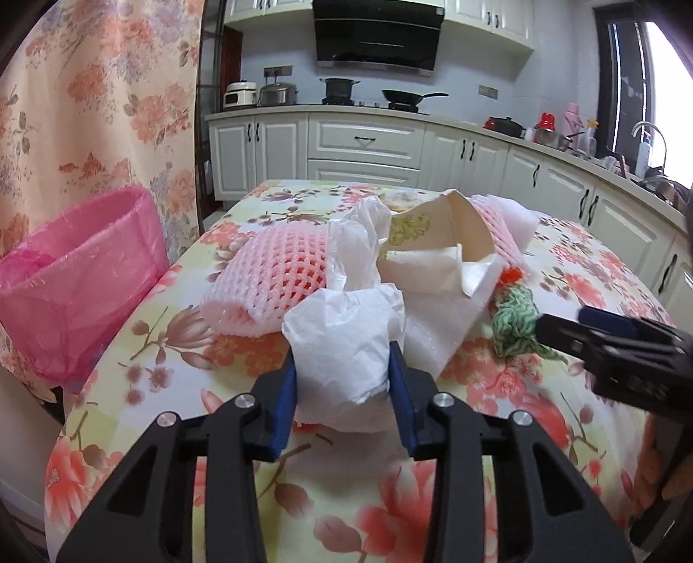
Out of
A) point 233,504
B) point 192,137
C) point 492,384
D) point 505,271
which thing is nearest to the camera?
point 233,504

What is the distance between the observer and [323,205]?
389 mm

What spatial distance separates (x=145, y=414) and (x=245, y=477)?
127 millimetres

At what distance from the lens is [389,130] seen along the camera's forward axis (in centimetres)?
146.6

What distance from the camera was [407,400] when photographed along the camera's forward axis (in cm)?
8.1

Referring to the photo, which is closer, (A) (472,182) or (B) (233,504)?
(B) (233,504)

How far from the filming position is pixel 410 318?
16.0 cm

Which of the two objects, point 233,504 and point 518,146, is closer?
point 233,504

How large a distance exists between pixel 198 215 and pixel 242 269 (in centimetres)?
64.3

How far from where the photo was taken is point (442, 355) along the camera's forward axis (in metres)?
0.148

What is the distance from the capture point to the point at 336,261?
0.143 m

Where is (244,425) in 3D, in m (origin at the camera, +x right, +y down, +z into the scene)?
(-0.030, 0.043, 0.068)

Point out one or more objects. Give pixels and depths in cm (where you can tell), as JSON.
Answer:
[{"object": "white bag", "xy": [346, 342], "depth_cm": 10.3}, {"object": "counter", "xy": [141, 381], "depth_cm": 13.4}, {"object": "foam net", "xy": [276, 268]}]

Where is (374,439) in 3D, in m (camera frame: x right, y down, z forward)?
(0.015, 0.084, 0.126)

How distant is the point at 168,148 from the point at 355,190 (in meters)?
0.452

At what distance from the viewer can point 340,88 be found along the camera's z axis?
1.521 metres

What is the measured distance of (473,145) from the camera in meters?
1.423

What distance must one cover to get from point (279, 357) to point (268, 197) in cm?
32.1
